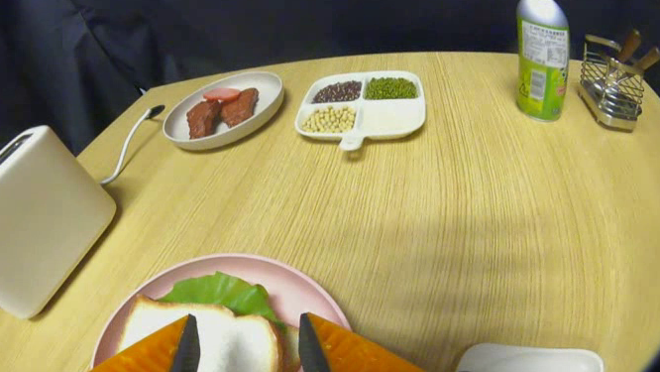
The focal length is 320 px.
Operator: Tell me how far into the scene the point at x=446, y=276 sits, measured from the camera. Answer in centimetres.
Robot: It's roughly 22.9 cm from the lens.
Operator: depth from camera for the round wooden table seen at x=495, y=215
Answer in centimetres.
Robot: Its depth is about 25.8 cm.
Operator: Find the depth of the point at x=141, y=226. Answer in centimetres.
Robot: Estimated at 33.9 cm.
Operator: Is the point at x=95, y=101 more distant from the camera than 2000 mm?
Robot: no
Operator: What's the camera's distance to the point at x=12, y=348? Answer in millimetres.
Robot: About 200 mm from the camera.
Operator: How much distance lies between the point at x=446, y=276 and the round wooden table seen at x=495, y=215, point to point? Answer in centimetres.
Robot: Somewhere around 7.8 cm.
